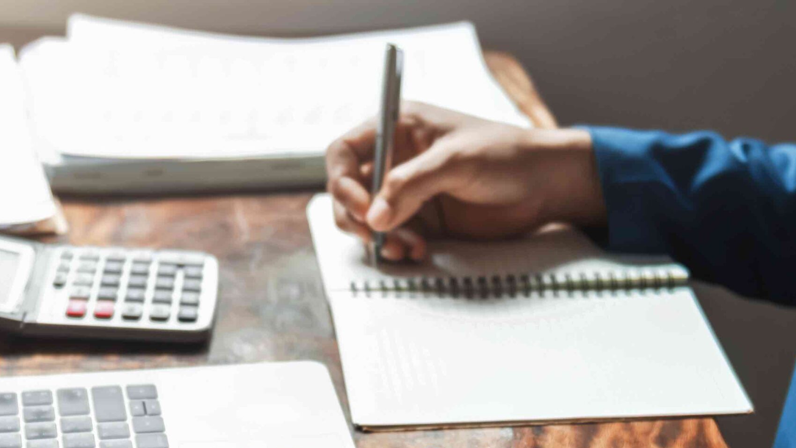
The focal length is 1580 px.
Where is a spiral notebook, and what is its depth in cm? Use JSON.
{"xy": [520, 335], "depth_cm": 85.6}
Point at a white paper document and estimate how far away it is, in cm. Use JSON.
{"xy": [237, 86], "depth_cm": 105.2}
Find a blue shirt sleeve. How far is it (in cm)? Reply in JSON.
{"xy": [722, 204], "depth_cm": 94.5}
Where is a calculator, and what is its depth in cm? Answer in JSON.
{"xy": [81, 288], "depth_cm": 85.2}
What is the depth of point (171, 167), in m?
0.972
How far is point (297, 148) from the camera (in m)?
0.994
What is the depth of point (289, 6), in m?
1.195
